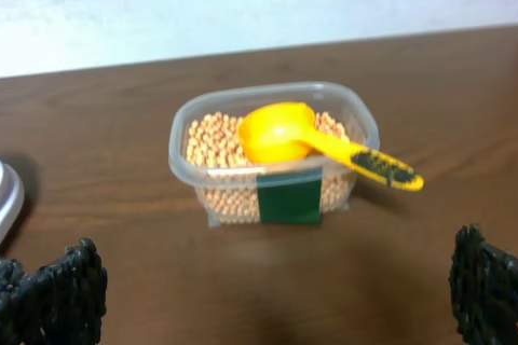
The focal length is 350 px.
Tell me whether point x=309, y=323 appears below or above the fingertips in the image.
below
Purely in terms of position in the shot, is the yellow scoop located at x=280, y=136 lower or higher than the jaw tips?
higher
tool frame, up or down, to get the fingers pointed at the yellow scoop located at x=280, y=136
down
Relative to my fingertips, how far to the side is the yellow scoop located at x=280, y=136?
right by 8 millimetres
